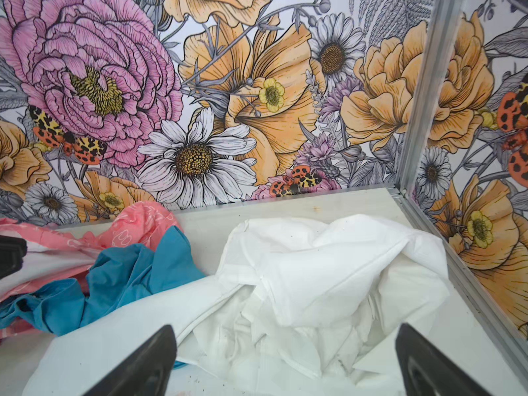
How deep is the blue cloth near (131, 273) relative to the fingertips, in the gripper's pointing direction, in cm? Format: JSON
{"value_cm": 23.5}

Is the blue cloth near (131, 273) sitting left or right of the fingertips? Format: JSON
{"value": "left"}

